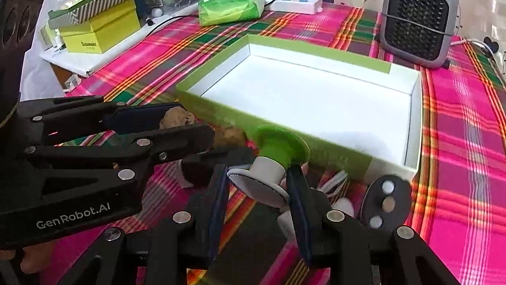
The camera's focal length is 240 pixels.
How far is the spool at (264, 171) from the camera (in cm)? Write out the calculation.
Actual size ≈ 3.8 cm
Edge pixels: (252, 198), (285, 130)
Size in pixels = √((285 - 252)² + (198 - 130)²) = 76 px
Depth = focal length · actual size / size in pixels = 240 · 3.8 / 76 = 12.0 cm
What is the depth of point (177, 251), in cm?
6.1
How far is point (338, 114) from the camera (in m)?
0.24
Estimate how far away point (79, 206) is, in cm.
6.1
